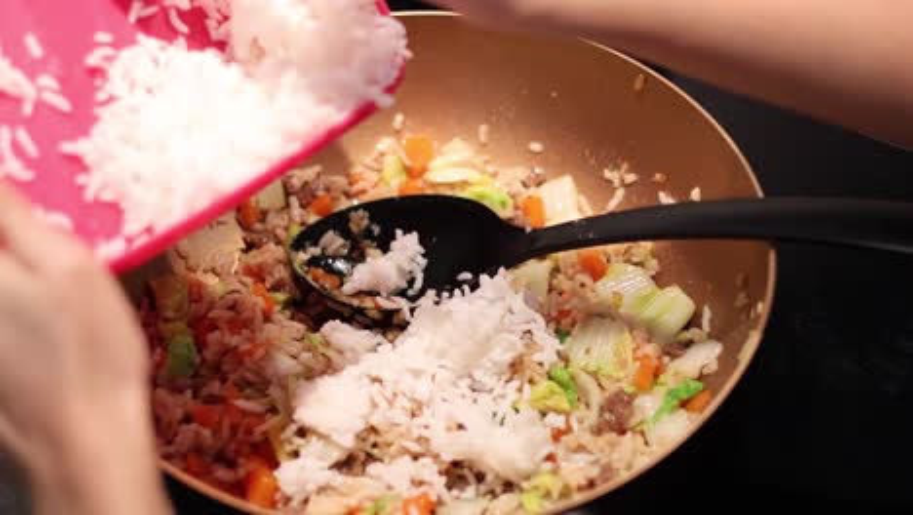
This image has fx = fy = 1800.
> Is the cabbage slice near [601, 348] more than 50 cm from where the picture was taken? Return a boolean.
True
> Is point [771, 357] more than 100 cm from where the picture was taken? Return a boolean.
False
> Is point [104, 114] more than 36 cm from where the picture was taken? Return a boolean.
True
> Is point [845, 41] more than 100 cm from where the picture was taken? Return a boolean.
False
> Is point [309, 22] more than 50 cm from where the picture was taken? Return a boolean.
True
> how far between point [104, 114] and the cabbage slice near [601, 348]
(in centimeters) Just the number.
24.3
